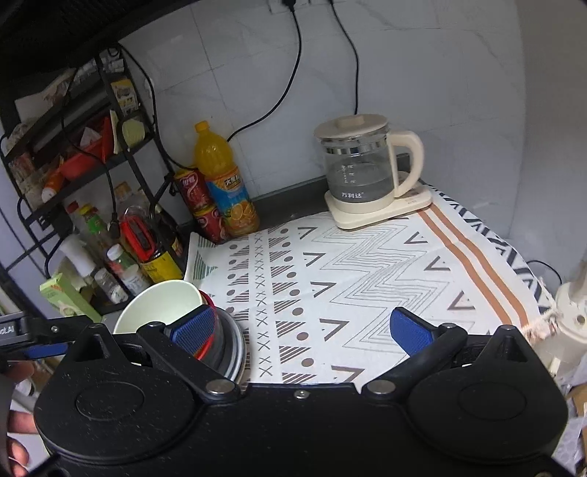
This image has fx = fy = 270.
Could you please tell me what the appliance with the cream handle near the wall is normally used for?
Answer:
It is normally used for boiling water.
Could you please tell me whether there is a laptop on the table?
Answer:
No, there is no laptop on the table.
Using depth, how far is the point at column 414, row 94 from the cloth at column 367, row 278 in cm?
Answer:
approximately 50.5 cm
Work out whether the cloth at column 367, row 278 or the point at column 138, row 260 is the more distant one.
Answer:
the point at column 138, row 260
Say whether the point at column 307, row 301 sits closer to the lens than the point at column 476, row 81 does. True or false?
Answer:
true
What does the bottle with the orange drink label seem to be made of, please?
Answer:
Plastic
